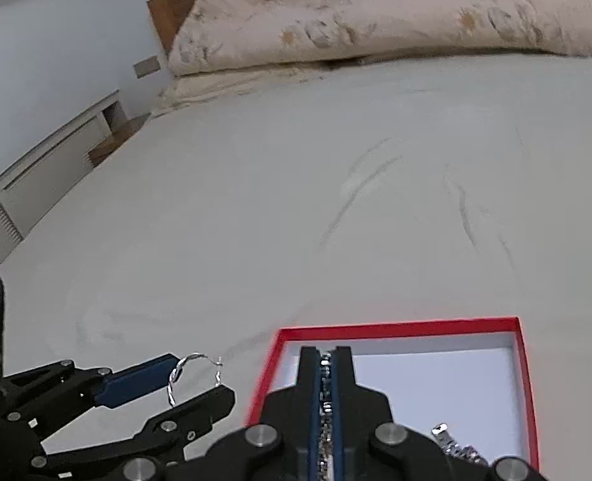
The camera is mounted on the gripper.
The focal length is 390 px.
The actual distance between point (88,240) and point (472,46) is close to 112.2 centimeters.
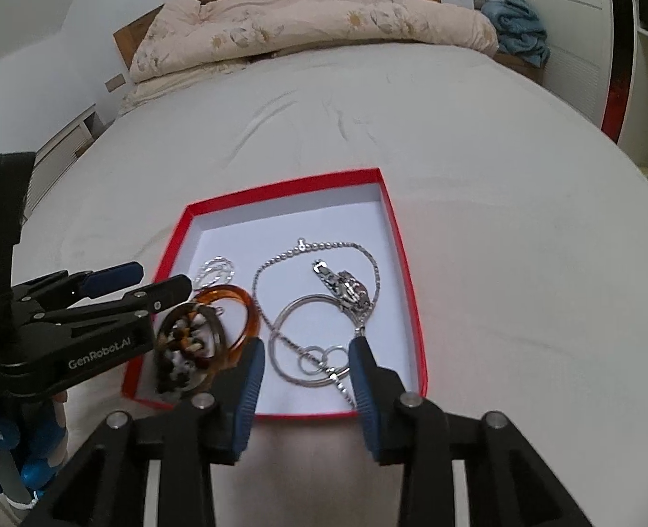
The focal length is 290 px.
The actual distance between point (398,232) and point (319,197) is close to 10.4 centimeters.
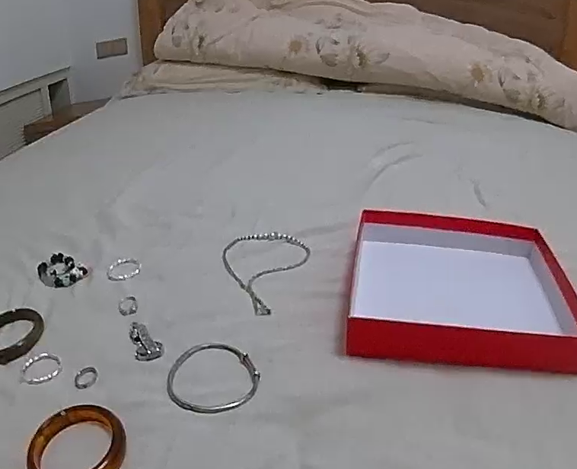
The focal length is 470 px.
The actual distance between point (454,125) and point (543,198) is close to 47.9 centimeters.
